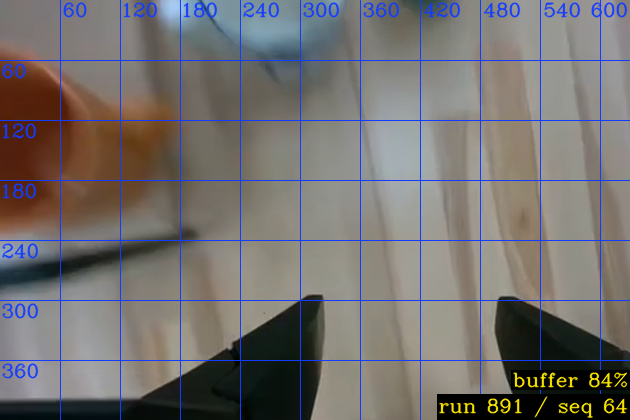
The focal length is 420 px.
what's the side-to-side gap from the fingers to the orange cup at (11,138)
Left: 0.221 metres.

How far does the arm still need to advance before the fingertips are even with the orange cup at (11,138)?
0.151 metres.

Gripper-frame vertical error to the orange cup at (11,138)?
Up: 0.028 metres.

